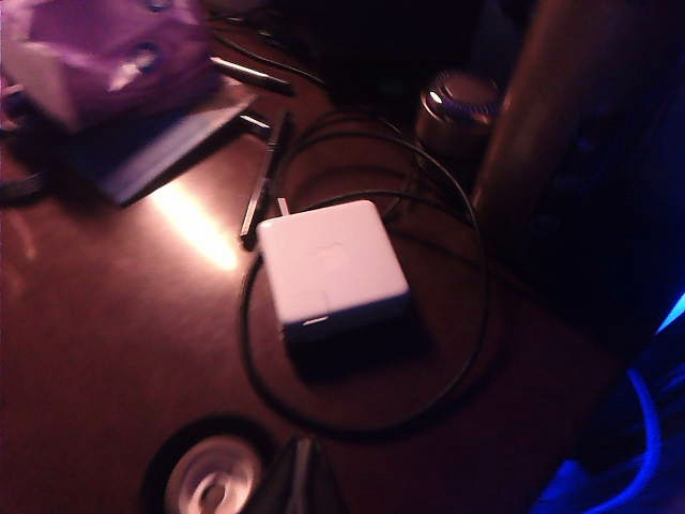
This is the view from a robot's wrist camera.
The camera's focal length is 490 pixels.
the spot at <163, 416> distance to camera: 27 cm
the cap located at <208, 483> distance to camera: 21 cm
d(the spot at <475, 322>, the cap located at <208, 483>): 18 cm
the spot at <475, 322> depth from viewpoint: 31 cm
the spot at <65, 20>-the spot at <307, 352> closer to camera: the spot at <307, 352>
